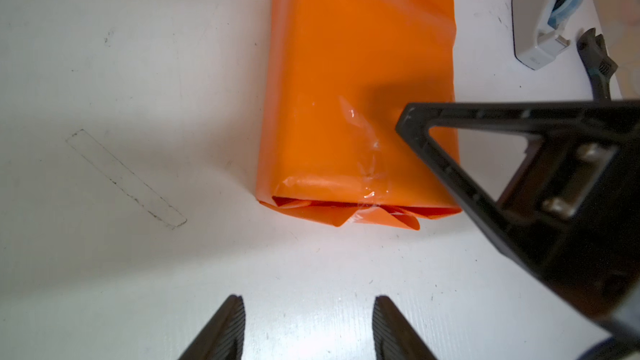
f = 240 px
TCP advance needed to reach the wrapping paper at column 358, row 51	12 centimeters
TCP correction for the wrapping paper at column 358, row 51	3 centimeters to the right / 8 centimeters up
